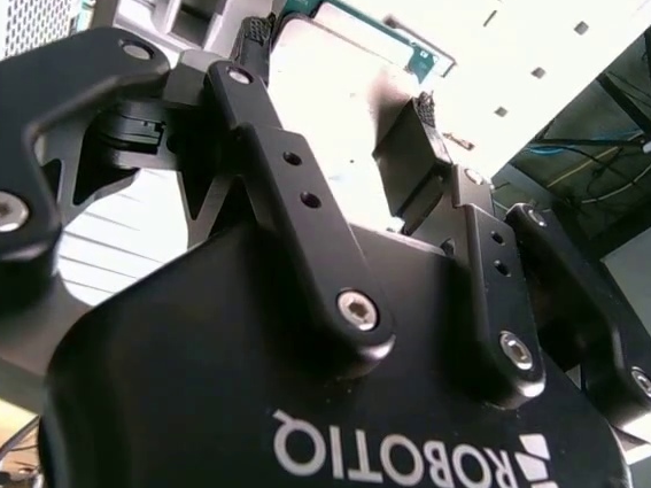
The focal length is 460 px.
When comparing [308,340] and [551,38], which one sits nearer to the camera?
[308,340]

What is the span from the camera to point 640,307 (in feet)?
3.93

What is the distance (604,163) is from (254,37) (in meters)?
1.54

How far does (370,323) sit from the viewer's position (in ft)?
0.23

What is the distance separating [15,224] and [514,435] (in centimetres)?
8.4

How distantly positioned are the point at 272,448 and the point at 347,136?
0.384ft

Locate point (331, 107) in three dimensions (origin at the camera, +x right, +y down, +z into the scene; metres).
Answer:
(0.002, -0.045, 0.151)

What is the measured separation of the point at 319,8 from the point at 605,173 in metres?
1.56

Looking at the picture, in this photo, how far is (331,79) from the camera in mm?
148

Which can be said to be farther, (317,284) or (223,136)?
(223,136)

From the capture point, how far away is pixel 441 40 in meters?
0.32

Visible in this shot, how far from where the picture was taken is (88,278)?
19.77 inches

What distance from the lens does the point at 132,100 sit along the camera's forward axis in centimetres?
10.1

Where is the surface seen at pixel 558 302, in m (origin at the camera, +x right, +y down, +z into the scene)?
(0.057, 0.014, 0.111)

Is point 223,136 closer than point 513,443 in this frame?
No

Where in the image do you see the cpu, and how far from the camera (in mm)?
(333, 83), 149 mm

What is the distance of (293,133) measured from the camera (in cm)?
9.9

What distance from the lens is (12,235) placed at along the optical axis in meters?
0.06
